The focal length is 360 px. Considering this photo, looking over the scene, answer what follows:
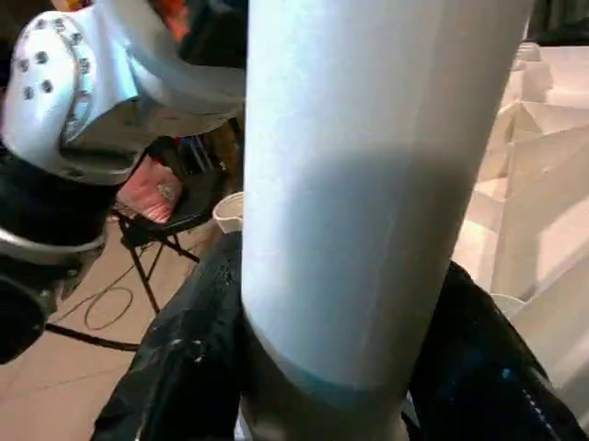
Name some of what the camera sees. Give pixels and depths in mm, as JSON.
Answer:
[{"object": "tube", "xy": [368, 184], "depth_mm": 54}]

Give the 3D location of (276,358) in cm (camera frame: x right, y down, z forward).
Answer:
(-0.3, 2.7, 7.1)

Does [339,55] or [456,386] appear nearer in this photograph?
[339,55]

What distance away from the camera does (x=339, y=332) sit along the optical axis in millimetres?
66

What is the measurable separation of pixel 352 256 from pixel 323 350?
0.067 feet

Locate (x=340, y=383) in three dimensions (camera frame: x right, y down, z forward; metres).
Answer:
(0.009, 0.032, 0.071)

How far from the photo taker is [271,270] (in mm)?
65

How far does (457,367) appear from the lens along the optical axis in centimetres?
6.9

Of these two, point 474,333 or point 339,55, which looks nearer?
point 339,55

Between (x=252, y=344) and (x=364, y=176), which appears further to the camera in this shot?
(x=252, y=344)

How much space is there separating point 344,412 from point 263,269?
3.6cm

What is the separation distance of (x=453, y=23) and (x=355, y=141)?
0.061 ft

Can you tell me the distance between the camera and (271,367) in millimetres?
73

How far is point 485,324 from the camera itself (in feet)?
0.228

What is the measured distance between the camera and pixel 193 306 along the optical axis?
7.1cm

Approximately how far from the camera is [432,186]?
5.5 cm

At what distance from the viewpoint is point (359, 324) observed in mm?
65
